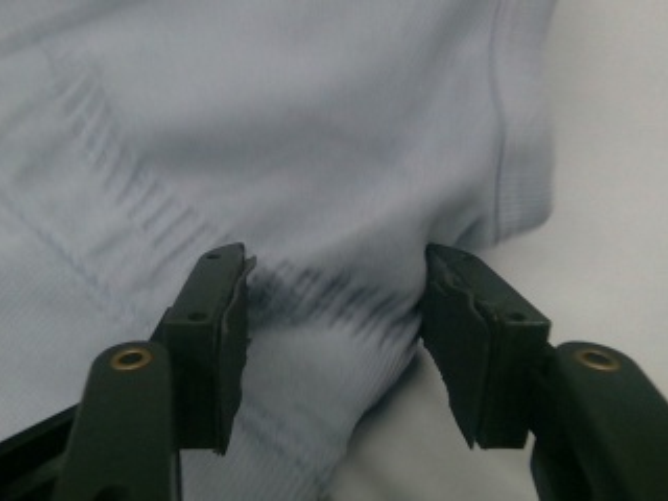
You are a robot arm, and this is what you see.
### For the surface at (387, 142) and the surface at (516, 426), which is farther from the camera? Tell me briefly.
Farther: the surface at (387, 142)

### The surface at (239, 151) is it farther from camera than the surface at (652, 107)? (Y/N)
N

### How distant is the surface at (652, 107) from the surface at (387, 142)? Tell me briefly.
I get 12.7 cm.

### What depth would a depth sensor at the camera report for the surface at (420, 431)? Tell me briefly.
Its depth is about 10.7 cm.

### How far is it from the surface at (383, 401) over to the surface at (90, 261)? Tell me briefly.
I get 7.8 cm.

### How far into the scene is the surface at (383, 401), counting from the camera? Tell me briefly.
It's roughly 10.0 cm from the lens.

